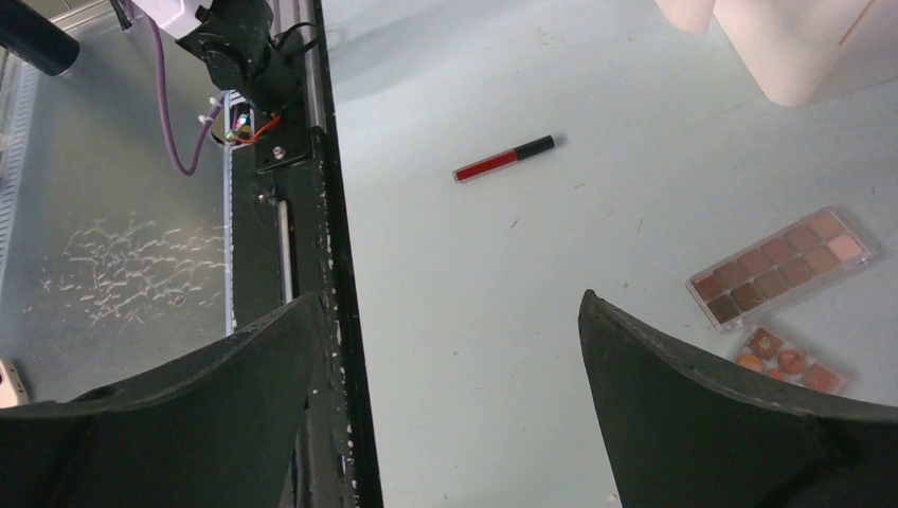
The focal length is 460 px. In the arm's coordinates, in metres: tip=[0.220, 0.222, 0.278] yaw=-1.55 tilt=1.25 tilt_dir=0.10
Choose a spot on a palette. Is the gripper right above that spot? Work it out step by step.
Palette: at (812, 251)
Spot straight below the gripper: (522, 376)
Error right in the picture: about 0.239 m
Error up in the picture: about 0.090 m
Picture right, in the arm's axes = (cos(yaw), sin(yaw)) = (cos(-1.55), sin(-1.55)) = (0.021, -1.000)
Picture up, in the arm's axes = (-sin(yaw), cos(yaw)) = (1.000, 0.021)
Move = error right * picture right + error up * picture up = 0.239 * (0.021, -1.000) + 0.090 * (1.000, 0.021) = (0.095, -0.237) m
Target = tip + move = (0.220, 0.222) + (0.095, -0.237) = (0.315, -0.015) m
Length of the move = sqrt(0.095^2 + (-0.237)^2) = 0.255 m
Lined up (within 0.02 m)? 0.255 >= 0.02, so no
